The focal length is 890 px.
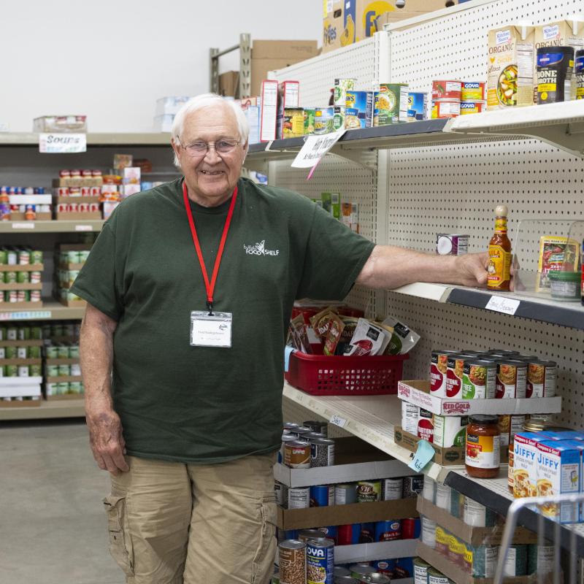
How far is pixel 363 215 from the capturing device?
4.04 metres

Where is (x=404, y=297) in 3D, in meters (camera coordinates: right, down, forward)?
(0.47, 0.02, 3.76)

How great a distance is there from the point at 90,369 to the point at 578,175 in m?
1.57

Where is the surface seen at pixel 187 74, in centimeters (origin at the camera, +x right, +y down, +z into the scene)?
(-87, -182, 747)

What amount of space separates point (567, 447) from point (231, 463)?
1.02m

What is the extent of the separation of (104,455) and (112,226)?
2.26ft

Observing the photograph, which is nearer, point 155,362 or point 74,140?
point 155,362

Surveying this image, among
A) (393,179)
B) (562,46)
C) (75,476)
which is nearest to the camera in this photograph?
(562,46)

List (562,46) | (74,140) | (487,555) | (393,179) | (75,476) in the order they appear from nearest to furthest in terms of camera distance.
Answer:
(562,46) < (487,555) < (393,179) < (75,476) < (74,140)

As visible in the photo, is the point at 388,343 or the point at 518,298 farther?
the point at 388,343

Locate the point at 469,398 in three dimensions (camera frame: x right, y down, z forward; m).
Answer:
(0.50, 0.30, 2.51)

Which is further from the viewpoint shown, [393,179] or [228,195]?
[393,179]

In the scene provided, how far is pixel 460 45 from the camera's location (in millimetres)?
3256

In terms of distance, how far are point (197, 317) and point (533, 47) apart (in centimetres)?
117

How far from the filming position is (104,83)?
7.24m

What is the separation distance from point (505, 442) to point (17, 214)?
15.2 ft

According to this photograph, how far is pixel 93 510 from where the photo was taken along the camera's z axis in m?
4.75

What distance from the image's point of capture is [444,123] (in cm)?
242

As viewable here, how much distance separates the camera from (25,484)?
5.14 meters

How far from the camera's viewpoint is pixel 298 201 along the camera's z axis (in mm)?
2826

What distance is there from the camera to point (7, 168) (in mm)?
7078

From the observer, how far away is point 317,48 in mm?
6621

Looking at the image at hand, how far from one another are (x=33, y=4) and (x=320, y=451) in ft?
17.0
